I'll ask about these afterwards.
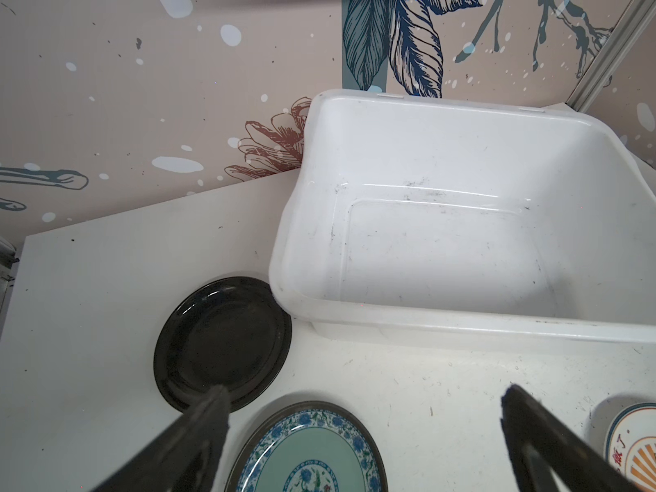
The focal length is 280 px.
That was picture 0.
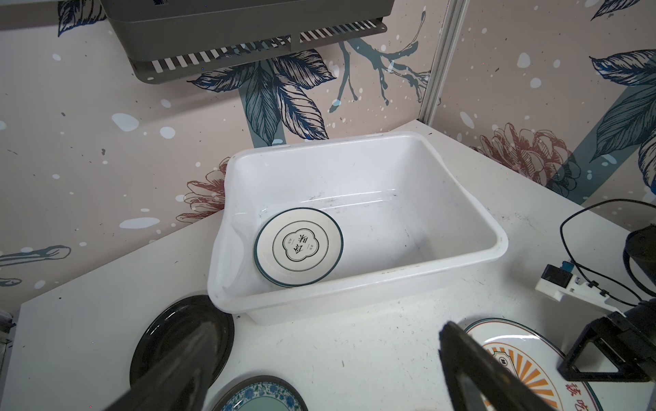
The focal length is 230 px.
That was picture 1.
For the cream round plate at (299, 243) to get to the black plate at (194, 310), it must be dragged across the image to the left.
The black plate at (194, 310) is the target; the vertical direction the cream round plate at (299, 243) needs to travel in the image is down.
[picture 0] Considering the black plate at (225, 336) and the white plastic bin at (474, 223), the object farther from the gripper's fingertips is the white plastic bin.
